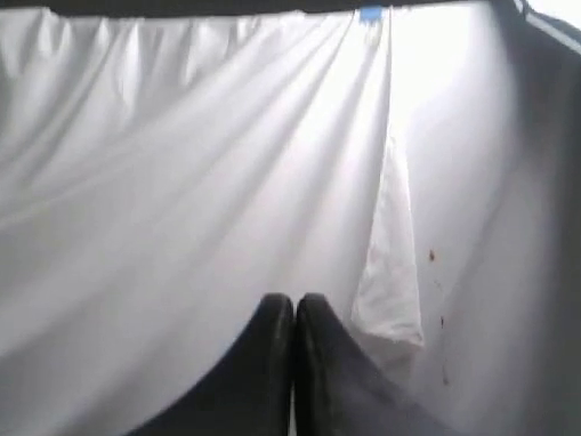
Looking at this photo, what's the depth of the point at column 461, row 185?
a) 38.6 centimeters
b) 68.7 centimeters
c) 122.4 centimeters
c
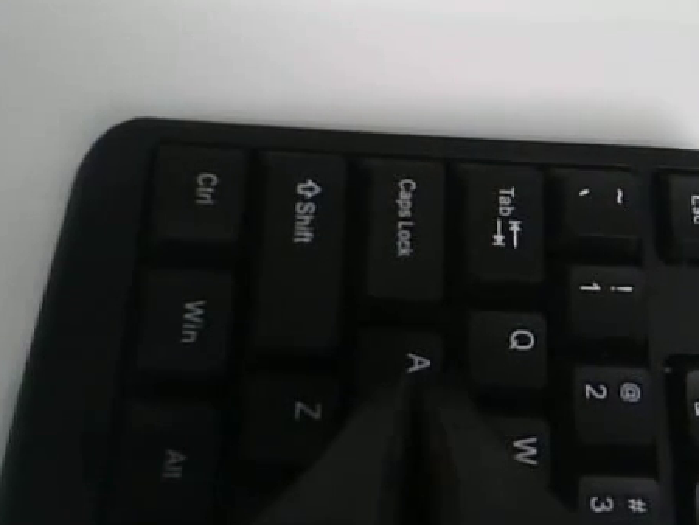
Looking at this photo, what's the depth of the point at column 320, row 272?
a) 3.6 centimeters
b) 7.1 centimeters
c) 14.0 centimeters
c
